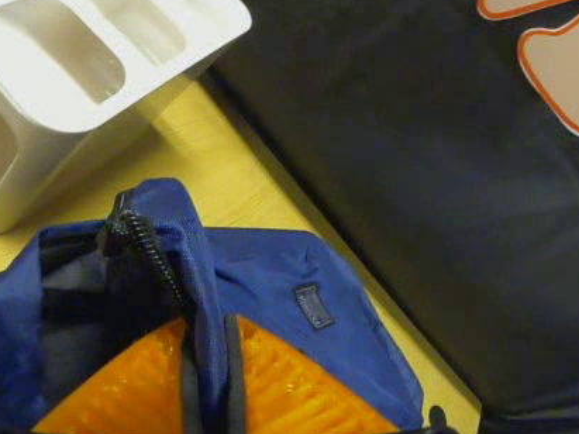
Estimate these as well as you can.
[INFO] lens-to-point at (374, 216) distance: 0.590 meters
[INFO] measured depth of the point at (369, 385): 0.386 meters
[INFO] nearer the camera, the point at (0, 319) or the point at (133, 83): the point at (0, 319)
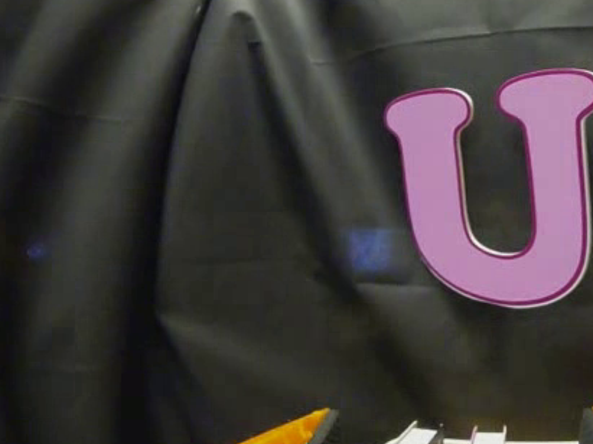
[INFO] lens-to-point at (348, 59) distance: 0.719 meters
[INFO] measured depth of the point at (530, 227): 0.541 meters
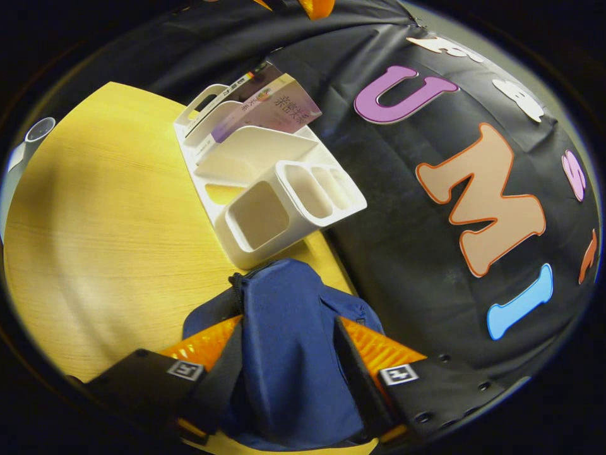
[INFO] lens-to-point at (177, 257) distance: 0.201 meters
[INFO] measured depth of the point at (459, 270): 0.402 meters
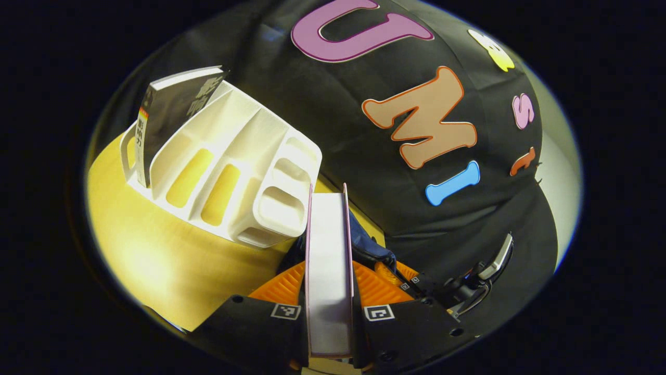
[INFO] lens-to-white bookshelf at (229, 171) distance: 0.347 meters
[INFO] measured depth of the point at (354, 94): 0.351 meters
